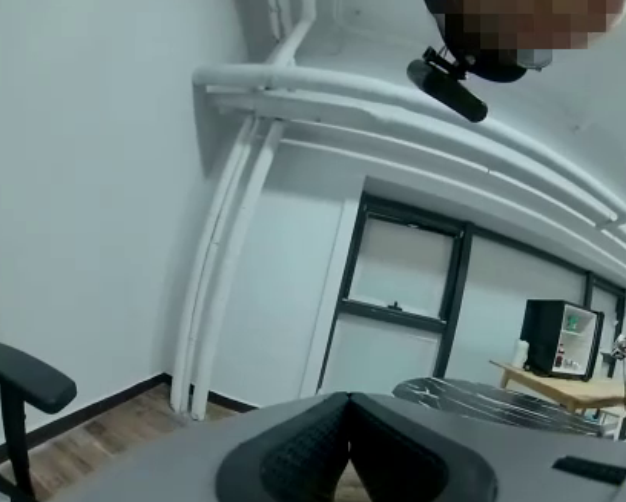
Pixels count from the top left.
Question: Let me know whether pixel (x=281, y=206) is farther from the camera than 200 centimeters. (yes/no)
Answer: No

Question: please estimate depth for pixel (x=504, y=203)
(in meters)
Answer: Approx. 1.405 meters

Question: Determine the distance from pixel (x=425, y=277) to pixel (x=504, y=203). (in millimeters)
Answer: Approx. 843 millimeters

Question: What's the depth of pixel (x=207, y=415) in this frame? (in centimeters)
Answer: Approx. 121.1 centimeters

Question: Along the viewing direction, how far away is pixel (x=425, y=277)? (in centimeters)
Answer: Approx. 167.5 centimeters

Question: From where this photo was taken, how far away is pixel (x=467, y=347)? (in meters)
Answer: Approx. 1.497 meters

